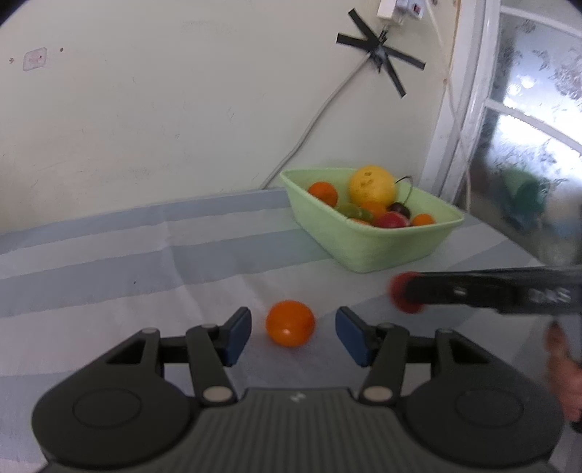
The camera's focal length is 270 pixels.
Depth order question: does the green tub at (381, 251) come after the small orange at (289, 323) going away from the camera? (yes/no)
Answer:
yes
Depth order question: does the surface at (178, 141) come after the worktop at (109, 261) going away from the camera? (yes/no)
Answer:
yes
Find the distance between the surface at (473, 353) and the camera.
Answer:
approximately 7.1 cm
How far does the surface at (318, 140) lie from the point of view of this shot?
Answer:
approximately 40.8 cm
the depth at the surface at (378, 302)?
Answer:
approximately 21.1 cm
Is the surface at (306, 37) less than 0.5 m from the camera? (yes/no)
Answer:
yes
